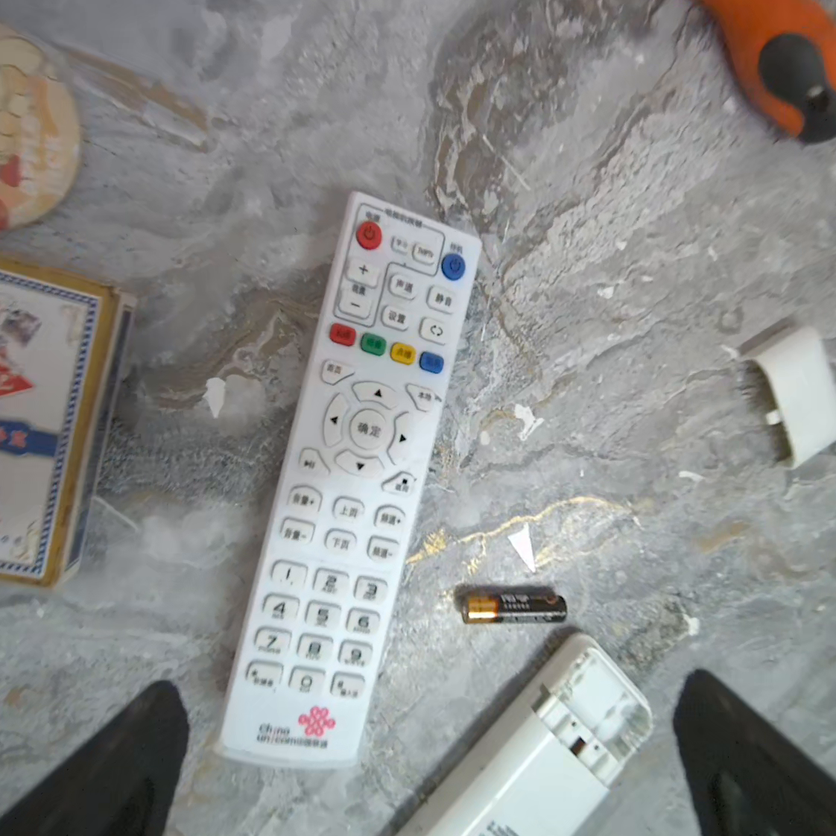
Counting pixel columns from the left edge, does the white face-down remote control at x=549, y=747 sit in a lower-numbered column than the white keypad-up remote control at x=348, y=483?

No.

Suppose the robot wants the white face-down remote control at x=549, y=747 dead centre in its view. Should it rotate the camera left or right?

Right.

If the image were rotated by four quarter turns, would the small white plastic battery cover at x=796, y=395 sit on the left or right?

Right.

